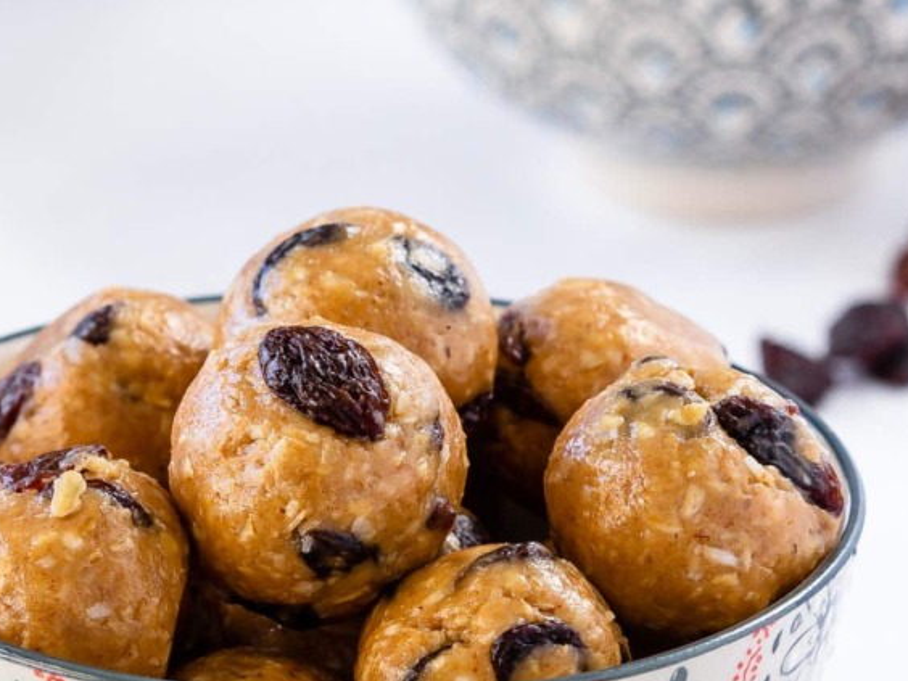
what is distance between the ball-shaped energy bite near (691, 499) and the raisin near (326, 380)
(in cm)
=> 4.2 cm
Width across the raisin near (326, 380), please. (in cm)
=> 1.0 cm
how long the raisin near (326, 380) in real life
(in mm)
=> 16 mm
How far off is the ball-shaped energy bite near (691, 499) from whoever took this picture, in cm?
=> 35.1 cm
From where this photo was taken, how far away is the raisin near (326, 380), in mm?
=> 349 mm
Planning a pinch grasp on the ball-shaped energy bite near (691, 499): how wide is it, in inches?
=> 1.3 in
